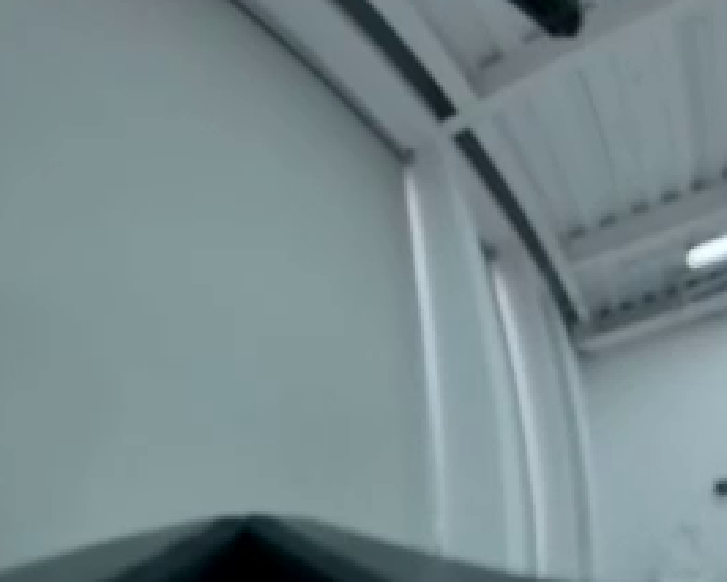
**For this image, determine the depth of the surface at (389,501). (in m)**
0.923

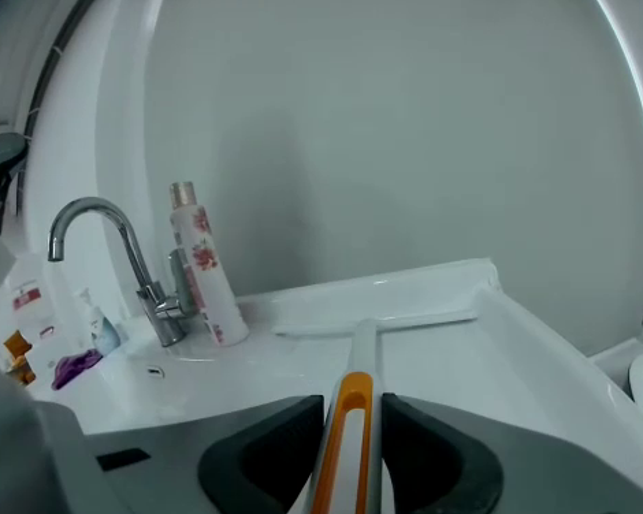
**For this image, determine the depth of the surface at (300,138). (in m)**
0.477

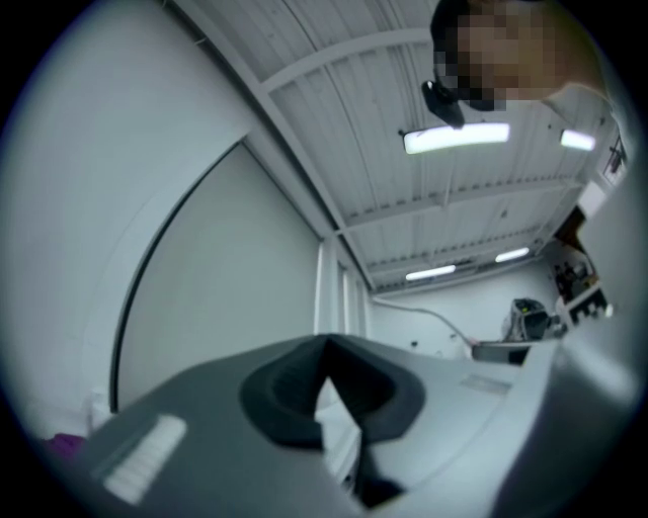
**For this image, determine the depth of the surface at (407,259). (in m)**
3.189

